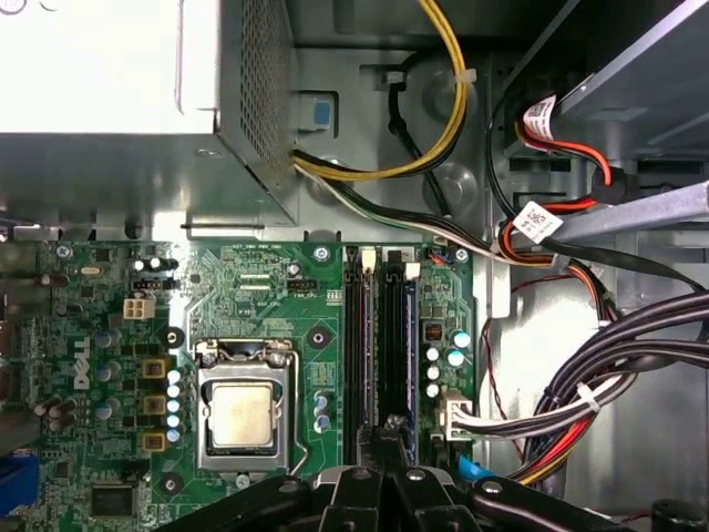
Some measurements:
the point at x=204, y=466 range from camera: 9 in
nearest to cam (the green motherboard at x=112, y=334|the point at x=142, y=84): the point at x=142, y=84
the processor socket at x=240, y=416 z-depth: 9 in
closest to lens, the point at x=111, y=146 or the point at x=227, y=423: the point at x=111, y=146
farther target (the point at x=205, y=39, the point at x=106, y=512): the point at x=106, y=512
